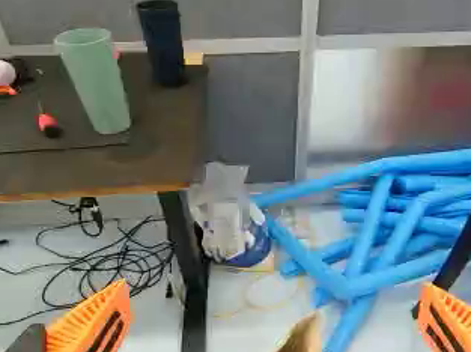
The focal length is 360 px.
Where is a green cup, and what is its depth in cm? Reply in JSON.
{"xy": [86, 48], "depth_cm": 54.9}
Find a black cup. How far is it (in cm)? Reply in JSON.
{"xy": [160, 18], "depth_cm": 71.1}
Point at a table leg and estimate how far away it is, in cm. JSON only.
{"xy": [193, 262], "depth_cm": 98.4}
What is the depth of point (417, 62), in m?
1.159
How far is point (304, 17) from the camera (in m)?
1.017
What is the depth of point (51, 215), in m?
1.363
